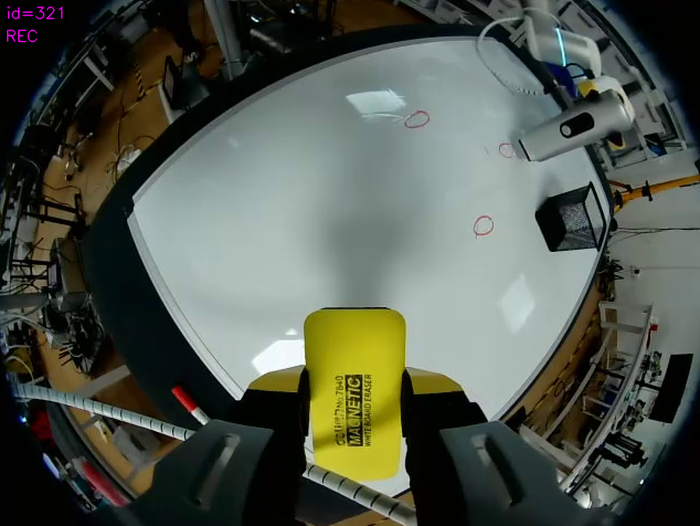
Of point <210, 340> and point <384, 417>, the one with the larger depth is point <210, 340>.
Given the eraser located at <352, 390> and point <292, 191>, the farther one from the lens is point <292, 191>.
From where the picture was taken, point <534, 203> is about 0.269 m away.
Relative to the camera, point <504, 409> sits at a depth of 0.251 m.
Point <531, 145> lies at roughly 0.224 m from the camera.
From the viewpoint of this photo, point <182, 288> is 0.212 m away.
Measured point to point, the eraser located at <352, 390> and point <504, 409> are 0.337 m apart.
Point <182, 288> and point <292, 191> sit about 0.165 m from each other.
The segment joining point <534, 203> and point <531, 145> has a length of 0.093 m.
